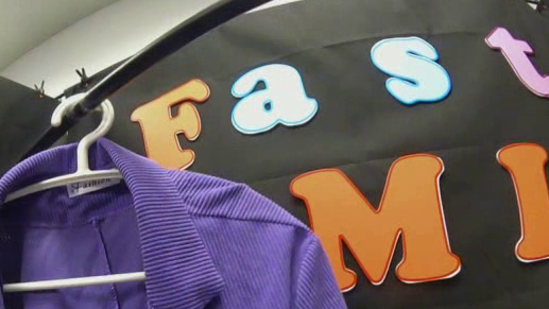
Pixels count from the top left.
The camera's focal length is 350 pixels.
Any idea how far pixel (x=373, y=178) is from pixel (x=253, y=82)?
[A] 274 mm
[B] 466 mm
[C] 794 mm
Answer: B
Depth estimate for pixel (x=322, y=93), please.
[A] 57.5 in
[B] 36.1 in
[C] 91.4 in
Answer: B
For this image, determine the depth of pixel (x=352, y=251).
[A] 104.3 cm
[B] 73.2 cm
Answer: B
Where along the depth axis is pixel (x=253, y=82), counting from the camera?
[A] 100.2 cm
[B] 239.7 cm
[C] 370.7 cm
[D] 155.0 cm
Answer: A
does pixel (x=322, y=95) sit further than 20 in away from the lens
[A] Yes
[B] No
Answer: A
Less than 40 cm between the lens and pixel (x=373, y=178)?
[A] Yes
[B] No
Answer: B
